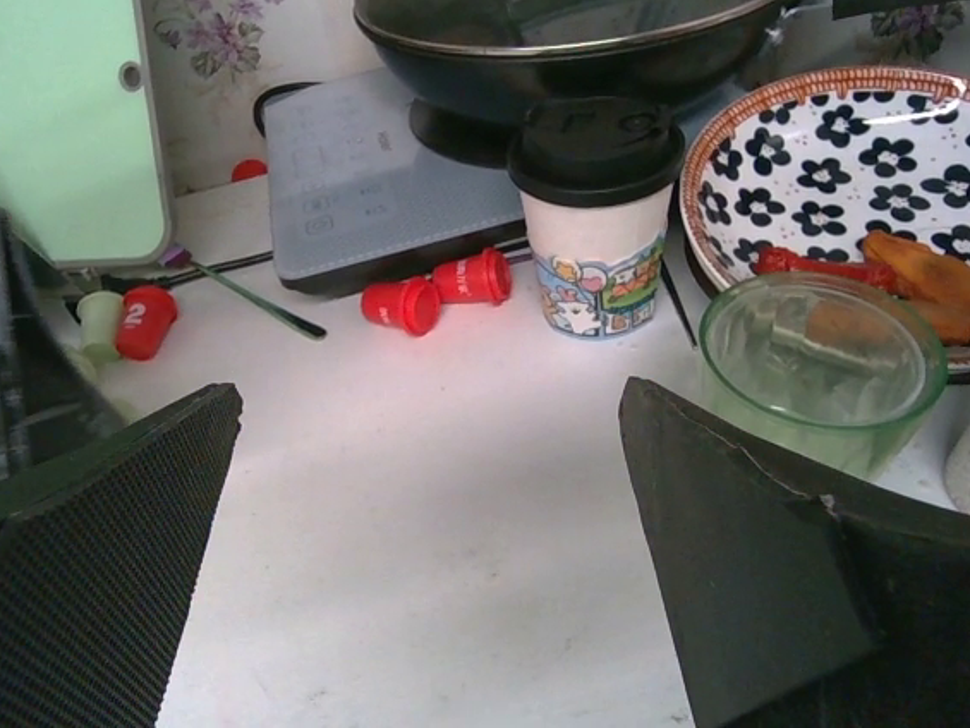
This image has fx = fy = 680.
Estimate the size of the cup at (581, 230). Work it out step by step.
True size ≈ 13.2 cm
Endpoints: (562, 332), (606, 98)
Size in the image = √((606 - 562)² + (332 - 98)²) = 238 px
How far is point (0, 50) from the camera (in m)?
0.436
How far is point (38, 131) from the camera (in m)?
0.443
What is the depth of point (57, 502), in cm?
8.3
